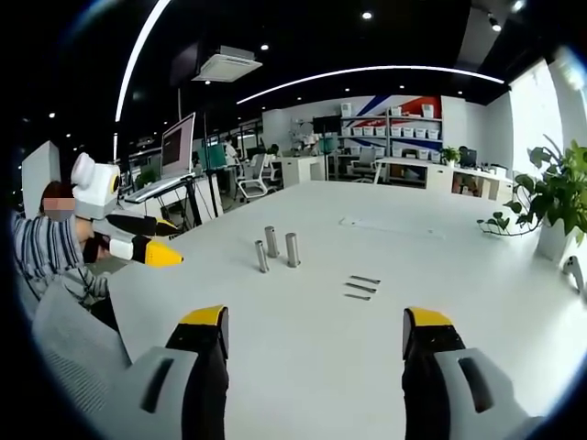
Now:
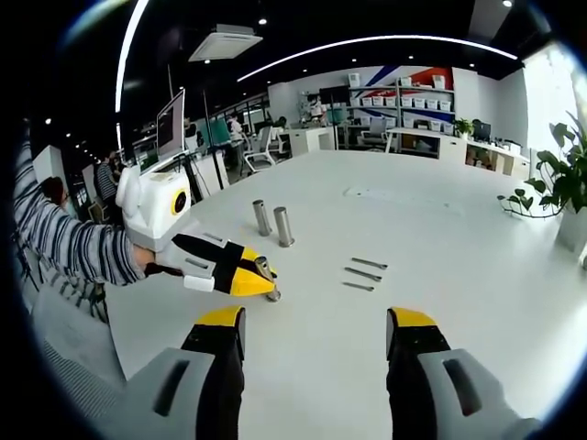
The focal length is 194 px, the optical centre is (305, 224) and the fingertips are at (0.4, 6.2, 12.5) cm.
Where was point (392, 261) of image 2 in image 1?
[384, 278]
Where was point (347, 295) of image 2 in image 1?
[348, 305]
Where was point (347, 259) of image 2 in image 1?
[347, 277]
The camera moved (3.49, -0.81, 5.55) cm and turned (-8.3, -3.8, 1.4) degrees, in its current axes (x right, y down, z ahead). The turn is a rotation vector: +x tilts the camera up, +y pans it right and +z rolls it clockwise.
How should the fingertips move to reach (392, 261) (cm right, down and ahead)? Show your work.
Match in image 1: (384, 278)
Lens distortion: too large to triangulate
Depth ≈ 25.5 cm
Right of the camera ≈ 12.3 cm
Down from the camera ≈ 5.4 cm
From the fingertips = (right, down, depth) - fingertips = (12.3, 5.4, 25.5) - (0.4, 6.2, 12.5) = (11.9, -0.8, 13.0) cm
Between the fingers? no
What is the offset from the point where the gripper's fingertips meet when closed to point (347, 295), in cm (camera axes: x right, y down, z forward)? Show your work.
Match in image 1: (348, 305)
Lens distortion: too large to triangulate
Depth ≈ 21.9 cm
Right of the camera ≈ 5.0 cm
Down from the camera ≈ 8.5 cm
From the fingertips = (right, down, depth) - fingertips = (5.0, 8.5, 21.9) - (0.4, 6.2, 12.5) = (4.6, 2.3, 9.4) cm
Between the fingers? no
